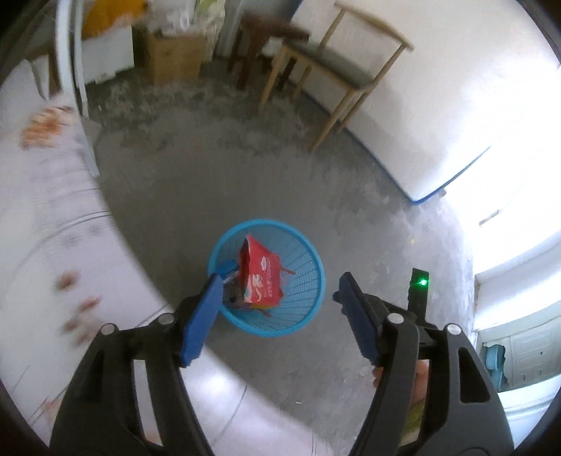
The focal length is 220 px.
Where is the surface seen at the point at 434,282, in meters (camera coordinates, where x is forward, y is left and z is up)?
(0.951, -0.851, -0.329)

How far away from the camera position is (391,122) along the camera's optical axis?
989 millimetres

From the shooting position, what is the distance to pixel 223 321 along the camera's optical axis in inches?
21.35

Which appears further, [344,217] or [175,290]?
[344,217]

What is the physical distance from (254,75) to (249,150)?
0.744 m

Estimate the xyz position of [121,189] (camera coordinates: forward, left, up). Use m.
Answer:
(0.581, 0.550, 0.115)

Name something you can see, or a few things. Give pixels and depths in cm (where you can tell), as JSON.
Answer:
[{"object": "white table", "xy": [53, 210]}, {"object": "blue mesh trash basket", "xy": [302, 280]}, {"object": "wooden chair", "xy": [336, 63], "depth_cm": 70.4}, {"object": "red bag", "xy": [261, 277], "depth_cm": 46.2}]

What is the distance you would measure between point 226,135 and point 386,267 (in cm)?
89.9

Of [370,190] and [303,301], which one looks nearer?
[303,301]

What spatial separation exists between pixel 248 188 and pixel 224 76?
857 millimetres

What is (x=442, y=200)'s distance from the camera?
56.08 inches

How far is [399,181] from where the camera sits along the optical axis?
3.796 ft

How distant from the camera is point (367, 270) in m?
0.805

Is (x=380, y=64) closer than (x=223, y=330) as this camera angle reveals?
No

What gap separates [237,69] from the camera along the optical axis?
1147 mm

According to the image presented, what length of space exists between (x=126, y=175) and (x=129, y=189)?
62 millimetres

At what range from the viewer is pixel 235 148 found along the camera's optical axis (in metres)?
0.832

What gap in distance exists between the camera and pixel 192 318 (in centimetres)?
7.6
